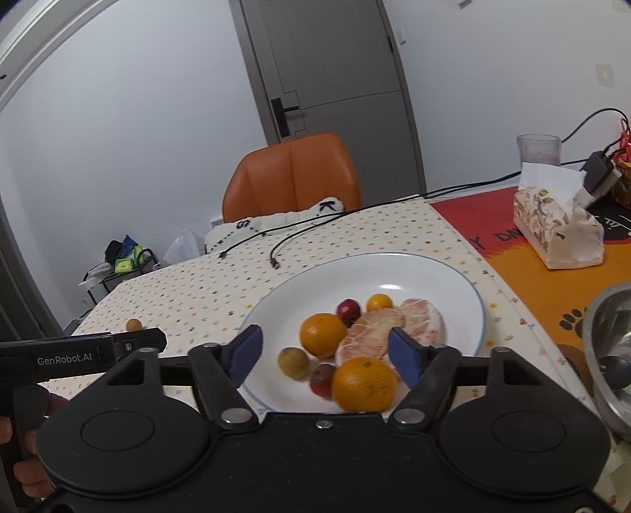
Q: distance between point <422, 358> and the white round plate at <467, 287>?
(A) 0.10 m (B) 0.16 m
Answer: B
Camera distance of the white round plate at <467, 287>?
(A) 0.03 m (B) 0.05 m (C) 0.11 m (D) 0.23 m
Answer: D
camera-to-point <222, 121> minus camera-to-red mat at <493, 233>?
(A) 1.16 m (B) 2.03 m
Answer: A
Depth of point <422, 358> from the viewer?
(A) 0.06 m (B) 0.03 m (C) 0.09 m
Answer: C
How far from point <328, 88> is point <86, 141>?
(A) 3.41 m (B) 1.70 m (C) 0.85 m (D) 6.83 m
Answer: B
